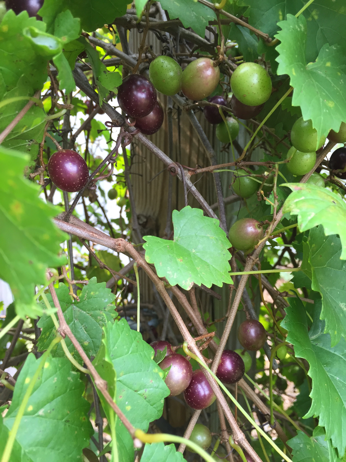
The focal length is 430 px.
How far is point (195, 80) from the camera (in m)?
0.267
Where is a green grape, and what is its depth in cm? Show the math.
Position in the image: (251, 84)
Edges: (240, 64), (262, 104)
Apparent size = sqrt((262 - 240)^2 + (104 - 64)^2) = 46 px
True size ≈ 2.7 cm
Distance from the camera = focal length * true size / apparent size = 430 * 2.7 / 46 = 25.2 cm
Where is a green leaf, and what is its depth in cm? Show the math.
Position in the image: (191, 251)
Edges: (145, 243), (229, 258)
Apparent size = sqrt((229 - 145)^2 + (258 - 243)^2) = 85 px
True size ≈ 4.7 cm
Distance from the camera = focal length * true size / apparent size = 430 * 4.7 / 85 = 23.8 cm
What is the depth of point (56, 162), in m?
0.225
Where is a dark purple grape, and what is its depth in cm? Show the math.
Position in the image: (177, 373)
Edges: (175, 353), (179, 394)
Apparent size = sqrt((179 - 175)^2 + (394 - 353)^2) = 41 px
True size ≈ 2.3 cm
Distance from the camera = focal length * true size / apparent size = 430 * 2.3 / 41 = 24.1 cm
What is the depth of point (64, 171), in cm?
22.6
